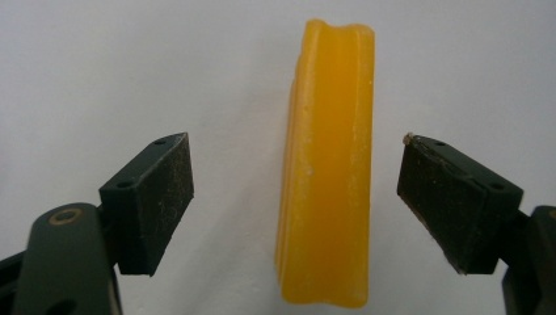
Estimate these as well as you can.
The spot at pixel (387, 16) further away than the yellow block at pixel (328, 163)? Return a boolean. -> True
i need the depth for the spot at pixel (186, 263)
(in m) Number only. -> 0.157
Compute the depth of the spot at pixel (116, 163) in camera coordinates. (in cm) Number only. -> 16.6
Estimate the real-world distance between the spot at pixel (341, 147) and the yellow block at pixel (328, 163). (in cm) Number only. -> 0.8
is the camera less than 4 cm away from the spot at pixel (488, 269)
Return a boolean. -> False
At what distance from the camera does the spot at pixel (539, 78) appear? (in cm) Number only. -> 18.8
